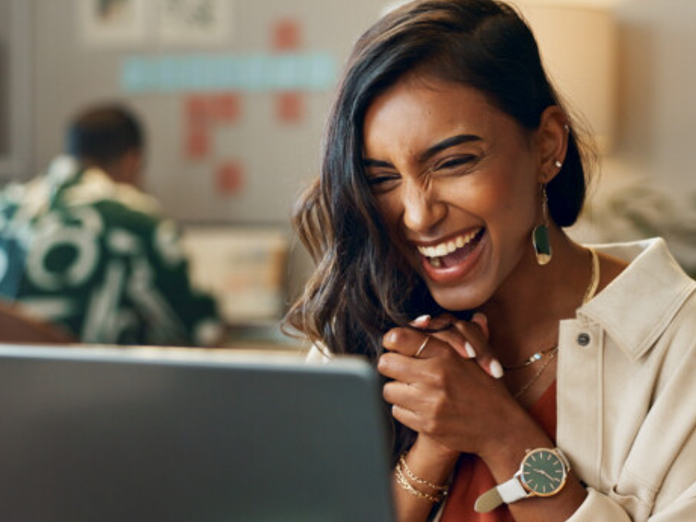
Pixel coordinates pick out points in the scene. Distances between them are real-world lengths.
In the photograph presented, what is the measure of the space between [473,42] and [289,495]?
2.10 feet

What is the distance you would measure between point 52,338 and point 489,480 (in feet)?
5.16

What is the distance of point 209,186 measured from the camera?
393cm

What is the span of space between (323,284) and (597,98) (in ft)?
6.94

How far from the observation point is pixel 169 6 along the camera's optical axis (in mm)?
3959

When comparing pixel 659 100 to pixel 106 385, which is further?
pixel 659 100

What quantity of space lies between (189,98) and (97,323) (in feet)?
3.58

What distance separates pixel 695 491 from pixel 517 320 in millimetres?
280

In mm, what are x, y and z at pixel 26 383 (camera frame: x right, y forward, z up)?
(-166, 706, -63)

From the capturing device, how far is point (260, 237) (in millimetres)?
3705

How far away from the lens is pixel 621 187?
352cm

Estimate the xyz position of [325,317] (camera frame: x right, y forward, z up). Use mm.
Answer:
(-22, 1321, -55)

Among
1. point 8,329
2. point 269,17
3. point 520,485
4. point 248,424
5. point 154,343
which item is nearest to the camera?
point 248,424

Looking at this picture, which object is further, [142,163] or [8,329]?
[142,163]

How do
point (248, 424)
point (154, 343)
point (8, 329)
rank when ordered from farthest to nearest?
point (154, 343) > point (8, 329) > point (248, 424)

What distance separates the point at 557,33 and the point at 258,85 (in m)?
0.99

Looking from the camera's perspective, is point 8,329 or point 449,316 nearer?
point 449,316

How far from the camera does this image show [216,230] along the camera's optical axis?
385 centimetres

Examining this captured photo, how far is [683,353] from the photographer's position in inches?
47.4

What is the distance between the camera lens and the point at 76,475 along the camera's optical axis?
0.71 meters

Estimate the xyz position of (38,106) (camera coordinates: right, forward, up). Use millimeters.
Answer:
(-929, 4117, 464)

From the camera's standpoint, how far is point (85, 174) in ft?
11.0

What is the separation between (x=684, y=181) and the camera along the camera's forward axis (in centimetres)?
350
